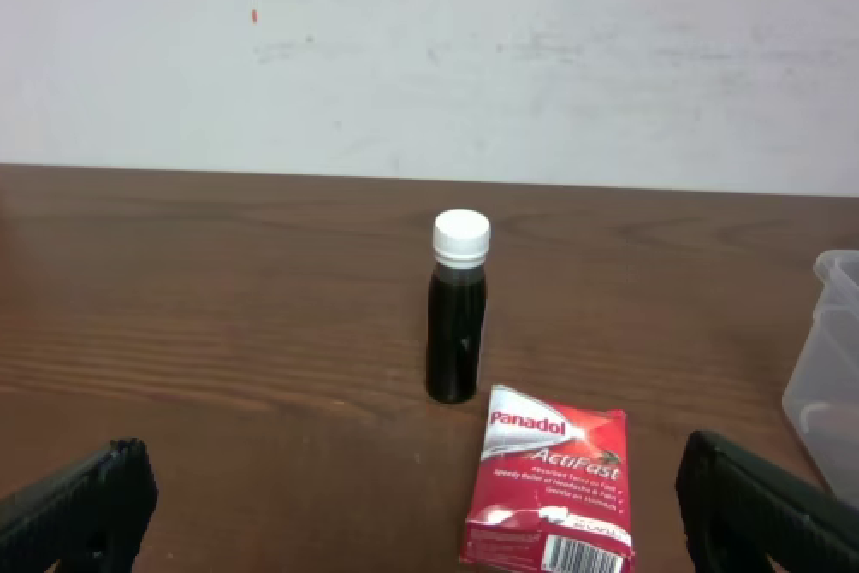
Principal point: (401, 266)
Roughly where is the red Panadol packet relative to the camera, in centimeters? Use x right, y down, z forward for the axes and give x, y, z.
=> 6.1, 10.6, 23.2
